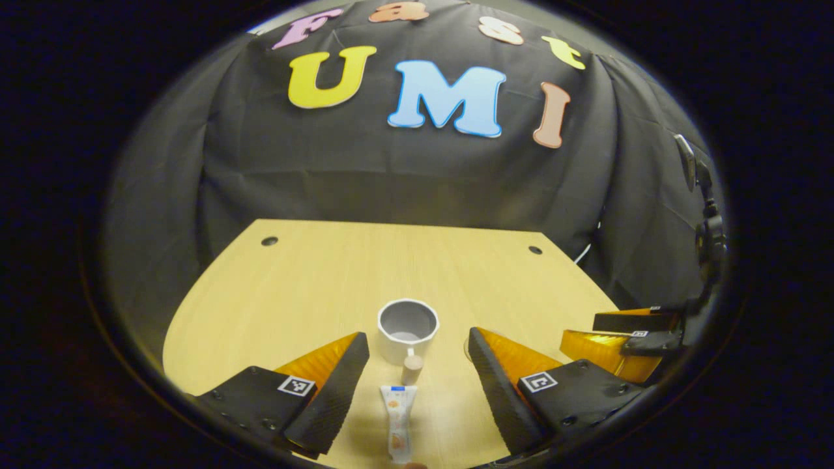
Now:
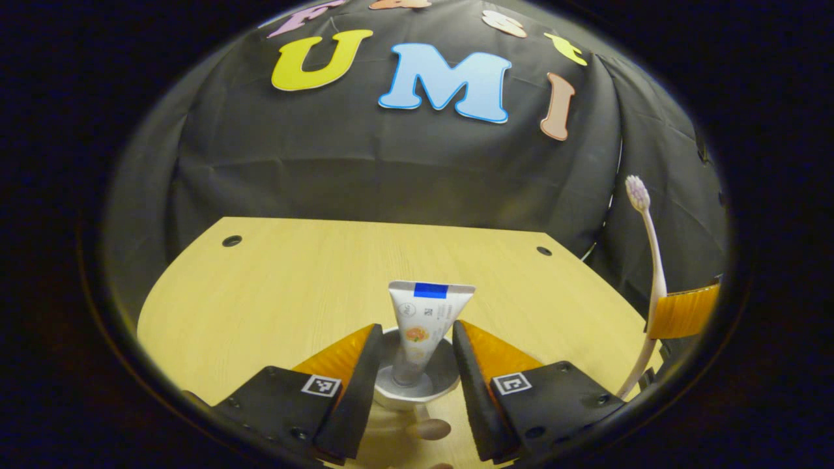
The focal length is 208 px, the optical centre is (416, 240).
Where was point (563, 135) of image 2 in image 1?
[557, 143]
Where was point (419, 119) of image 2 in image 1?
[424, 136]
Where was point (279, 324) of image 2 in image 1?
[318, 303]
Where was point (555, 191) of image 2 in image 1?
[549, 195]
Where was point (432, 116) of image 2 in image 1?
[434, 133]
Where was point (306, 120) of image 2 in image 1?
[326, 137]
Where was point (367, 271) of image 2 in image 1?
[382, 265]
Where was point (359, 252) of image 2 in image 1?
[376, 250]
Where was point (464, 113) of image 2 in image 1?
[462, 130]
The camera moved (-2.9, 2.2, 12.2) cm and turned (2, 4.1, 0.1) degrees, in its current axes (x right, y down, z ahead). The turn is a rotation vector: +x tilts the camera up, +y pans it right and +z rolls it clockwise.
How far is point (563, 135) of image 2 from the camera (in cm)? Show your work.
Match in image 1: (557, 143)
Lens distortion: too large to triangulate
Depth ≈ 51.5 cm
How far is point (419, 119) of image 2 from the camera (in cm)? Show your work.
Match in image 1: (424, 136)
Lens distortion: too large to triangulate
Depth ≈ 51.1 cm
